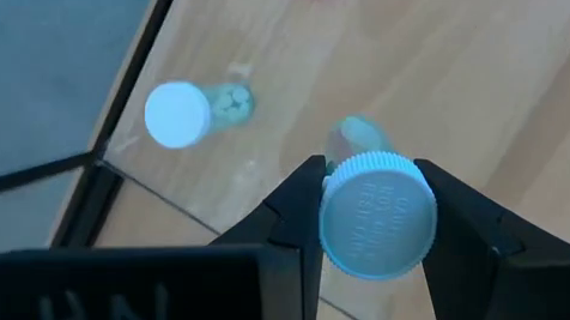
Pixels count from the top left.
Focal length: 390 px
### Width across the small whitish medicine bottle at column 190, row 112, please.
[A] 1.2cm
[B] 4.1cm
[C] 2.2cm
[D] 0.7cm
C

### What's the camera depth reading for the small whitish medicine bottle at column 190, row 112?
[A] 27.7cm
[B] 15.3cm
B

